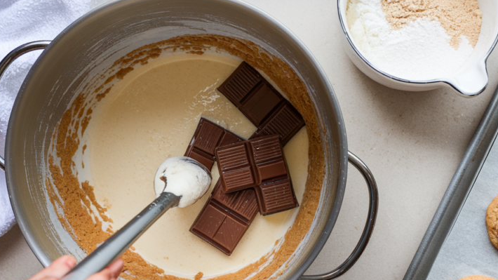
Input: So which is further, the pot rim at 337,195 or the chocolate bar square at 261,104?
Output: My answer is the chocolate bar square.
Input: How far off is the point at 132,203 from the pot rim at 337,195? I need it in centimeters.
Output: They're about 20.8 centimetres apart.
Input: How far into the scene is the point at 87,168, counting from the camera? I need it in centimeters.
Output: Somewhere near 47.9 centimetres.
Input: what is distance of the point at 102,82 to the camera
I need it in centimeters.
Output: It's roughly 47.1 centimetres from the lens.
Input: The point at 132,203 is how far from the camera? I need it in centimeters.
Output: Estimated at 47.8 centimetres.
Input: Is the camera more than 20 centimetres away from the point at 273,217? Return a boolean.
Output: true
